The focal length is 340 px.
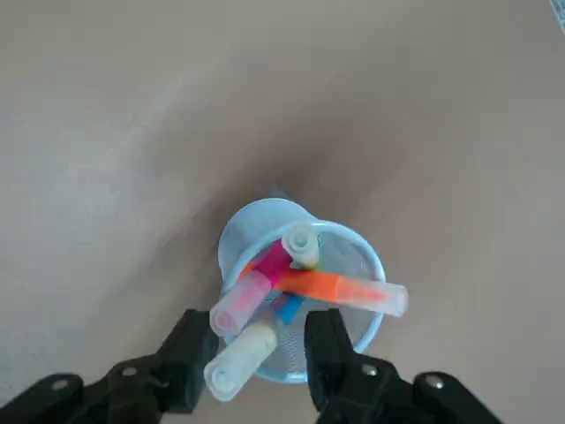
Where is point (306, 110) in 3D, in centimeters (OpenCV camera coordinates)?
(1.6, -7.6, 24.9)

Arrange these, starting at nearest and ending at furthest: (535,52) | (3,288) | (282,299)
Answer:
(282,299)
(3,288)
(535,52)

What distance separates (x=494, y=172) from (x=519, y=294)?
0.429ft

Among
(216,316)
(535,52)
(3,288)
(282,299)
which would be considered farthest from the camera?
(535,52)

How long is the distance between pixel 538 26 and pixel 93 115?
35.0 cm

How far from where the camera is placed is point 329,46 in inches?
9.57

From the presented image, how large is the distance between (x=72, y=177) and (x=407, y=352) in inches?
12.18

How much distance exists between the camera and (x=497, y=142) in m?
0.294

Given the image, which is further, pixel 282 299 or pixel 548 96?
pixel 548 96

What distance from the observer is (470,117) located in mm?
282

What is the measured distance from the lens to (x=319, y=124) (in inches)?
9.96

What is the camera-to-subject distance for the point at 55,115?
211mm

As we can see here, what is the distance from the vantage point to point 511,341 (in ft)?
1.135

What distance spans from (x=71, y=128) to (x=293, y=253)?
16.8 cm

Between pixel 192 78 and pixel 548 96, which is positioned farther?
pixel 548 96

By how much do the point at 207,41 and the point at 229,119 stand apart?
0.170ft

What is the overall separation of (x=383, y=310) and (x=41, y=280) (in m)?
0.222

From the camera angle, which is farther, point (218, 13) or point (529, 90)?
point (529, 90)

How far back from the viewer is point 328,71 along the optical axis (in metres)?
0.247

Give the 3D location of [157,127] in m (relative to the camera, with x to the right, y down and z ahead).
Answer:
(-0.085, -0.059, 0.227)

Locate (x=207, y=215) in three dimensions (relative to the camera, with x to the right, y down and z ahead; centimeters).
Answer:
(-5.6, 0.0, 24.7)

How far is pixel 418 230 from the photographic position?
292 millimetres

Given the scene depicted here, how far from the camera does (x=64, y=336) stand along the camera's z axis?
0.240 m
